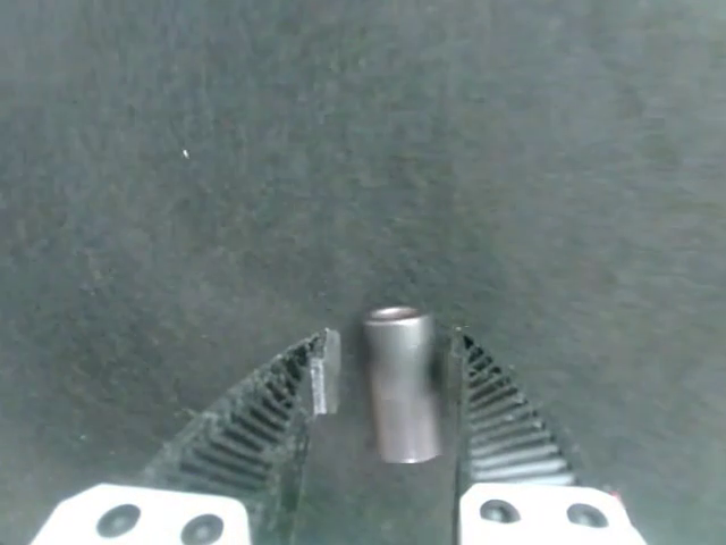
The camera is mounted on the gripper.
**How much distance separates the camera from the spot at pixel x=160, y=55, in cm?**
Estimated at 14 centimeters.

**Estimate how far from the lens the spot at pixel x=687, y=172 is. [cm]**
Roughly 13 centimeters.

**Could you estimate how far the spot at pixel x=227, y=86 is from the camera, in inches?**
The camera is 6 inches from the spot at pixel x=227, y=86.

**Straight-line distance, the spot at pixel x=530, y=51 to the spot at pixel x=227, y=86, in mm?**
Best guess: 81 millimeters.

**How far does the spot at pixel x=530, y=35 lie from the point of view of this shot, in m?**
Close to 0.13 meters.

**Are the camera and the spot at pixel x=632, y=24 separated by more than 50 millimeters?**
yes

